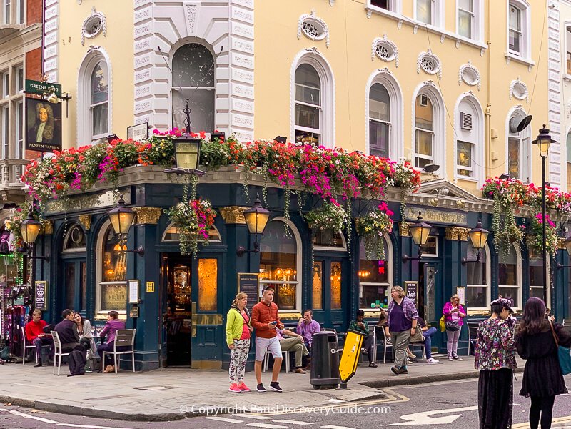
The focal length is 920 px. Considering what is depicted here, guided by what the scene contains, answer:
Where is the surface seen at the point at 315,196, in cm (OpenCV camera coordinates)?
(67, -39, 2058)

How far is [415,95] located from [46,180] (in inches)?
376

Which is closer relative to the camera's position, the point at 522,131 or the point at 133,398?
the point at 133,398

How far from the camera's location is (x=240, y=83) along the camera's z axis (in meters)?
19.5

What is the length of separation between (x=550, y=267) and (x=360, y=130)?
9.36 meters

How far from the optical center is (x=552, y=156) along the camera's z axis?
28141 mm

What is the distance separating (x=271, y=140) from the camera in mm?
19969

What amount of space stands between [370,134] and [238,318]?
8.72m

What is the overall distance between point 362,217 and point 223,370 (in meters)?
5.10

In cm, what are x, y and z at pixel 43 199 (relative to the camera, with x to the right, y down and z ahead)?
(-547, -33, 2073)

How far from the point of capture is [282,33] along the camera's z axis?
2047cm

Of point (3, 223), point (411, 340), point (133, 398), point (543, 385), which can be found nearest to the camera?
point (543, 385)

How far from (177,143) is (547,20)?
15328mm

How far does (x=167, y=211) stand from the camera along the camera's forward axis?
19000 millimetres

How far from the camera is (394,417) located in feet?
41.5

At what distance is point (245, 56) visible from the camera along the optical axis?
1966 centimetres

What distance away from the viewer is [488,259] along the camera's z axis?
26.1 m

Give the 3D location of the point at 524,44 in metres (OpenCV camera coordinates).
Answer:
(7.18, -5.10, 27.52)

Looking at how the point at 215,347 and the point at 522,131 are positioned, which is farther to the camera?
the point at 522,131

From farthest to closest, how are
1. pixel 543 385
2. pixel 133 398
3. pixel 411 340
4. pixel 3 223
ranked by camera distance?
pixel 3 223
pixel 411 340
pixel 133 398
pixel 543 385

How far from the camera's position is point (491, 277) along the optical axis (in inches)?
1023

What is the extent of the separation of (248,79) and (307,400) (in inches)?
310

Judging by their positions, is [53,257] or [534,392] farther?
[53,257]
